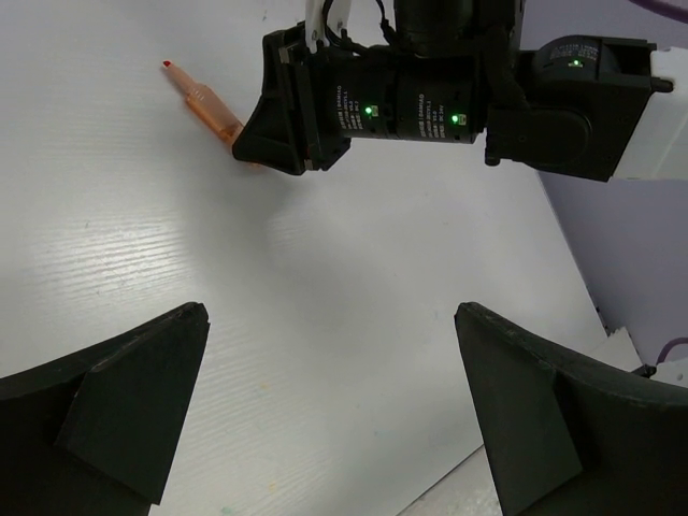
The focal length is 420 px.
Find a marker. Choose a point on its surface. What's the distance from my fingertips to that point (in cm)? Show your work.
Where the fingertips would meet: at (330, 310), depth: about 14.9 cm
Marker: at (201, 99), depth: about 35.5 cm
Forward = object depth - fingertip depth = 35.5 - 14.9 = 20.6 cm
Right of the fingertips: about -11.8 cm
Down from the fingertips: about -15.6 cm
Straight-line distance = sqrt(forward^2 + right^2 + down^2) = sqrt(20.6^2 + (-11.8)^2 + (-15.6)^2) = 28.4 cm
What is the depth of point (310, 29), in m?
0.267
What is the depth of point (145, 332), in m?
0.110
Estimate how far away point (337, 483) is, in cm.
32.9
